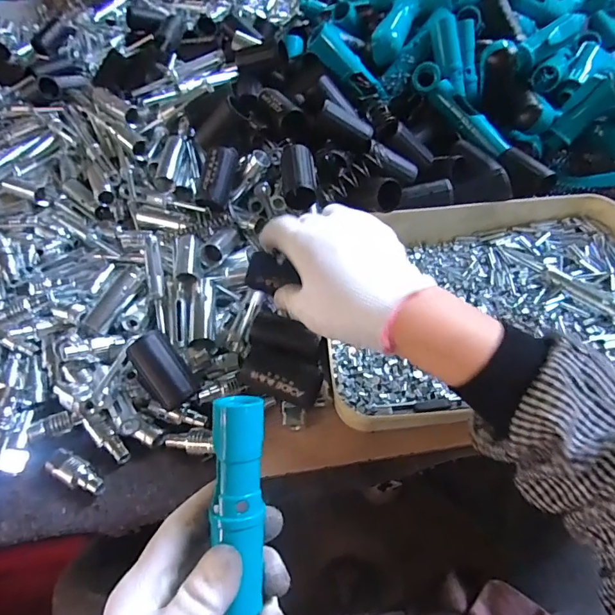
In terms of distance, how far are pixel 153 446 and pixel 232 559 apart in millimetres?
156

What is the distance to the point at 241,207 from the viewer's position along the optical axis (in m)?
0.514

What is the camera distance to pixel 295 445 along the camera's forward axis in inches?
14.57

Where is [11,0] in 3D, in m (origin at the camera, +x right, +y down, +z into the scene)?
(-0.637, -0.662, 0.959)

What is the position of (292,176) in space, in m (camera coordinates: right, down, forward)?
(-0.015, -0.128, 0.437)

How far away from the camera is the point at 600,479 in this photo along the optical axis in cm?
23.8

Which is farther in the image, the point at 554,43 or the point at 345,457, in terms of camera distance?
the point at 554,43

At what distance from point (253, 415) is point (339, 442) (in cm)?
14.0

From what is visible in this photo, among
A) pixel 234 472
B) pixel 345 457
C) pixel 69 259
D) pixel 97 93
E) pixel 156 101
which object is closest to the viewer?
pixel 234 472

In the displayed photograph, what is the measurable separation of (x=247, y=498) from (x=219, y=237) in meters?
0.282

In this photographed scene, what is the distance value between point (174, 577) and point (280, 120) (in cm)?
42.4

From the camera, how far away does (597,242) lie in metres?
0.463

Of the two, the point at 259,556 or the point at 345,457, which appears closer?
the point at 259,556

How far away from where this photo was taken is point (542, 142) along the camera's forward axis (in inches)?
20.99

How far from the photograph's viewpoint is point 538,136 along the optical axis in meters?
0.533

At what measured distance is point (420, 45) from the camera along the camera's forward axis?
54.4cm

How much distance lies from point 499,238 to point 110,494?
1.473 ft

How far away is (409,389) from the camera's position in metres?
0.356

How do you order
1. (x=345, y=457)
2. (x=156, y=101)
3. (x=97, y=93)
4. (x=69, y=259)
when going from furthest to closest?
(x=97, y=93) > (x=156, y=101) > (x=69, y=259) > (x=345, y=457)

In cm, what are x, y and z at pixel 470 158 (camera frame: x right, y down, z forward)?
(18.3, -16.7, 50.0)

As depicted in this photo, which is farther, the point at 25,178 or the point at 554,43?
the point at 25,178

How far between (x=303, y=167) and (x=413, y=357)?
0.804 ft

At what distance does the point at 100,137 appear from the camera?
0.588m
